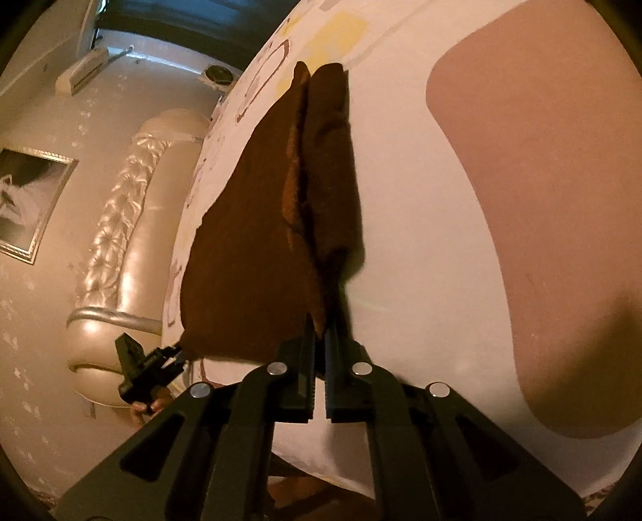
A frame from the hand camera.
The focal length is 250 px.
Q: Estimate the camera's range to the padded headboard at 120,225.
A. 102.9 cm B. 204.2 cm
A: A
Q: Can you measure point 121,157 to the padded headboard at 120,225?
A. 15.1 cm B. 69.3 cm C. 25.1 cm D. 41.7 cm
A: B
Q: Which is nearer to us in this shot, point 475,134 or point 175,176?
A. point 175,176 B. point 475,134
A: B
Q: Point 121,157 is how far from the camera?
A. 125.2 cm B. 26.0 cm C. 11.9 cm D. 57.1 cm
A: A
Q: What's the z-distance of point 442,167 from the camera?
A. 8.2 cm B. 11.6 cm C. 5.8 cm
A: B
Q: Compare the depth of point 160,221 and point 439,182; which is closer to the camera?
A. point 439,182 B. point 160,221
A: A
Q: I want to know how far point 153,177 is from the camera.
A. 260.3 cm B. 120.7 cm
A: B
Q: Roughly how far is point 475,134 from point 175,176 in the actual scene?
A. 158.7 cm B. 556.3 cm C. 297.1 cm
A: A
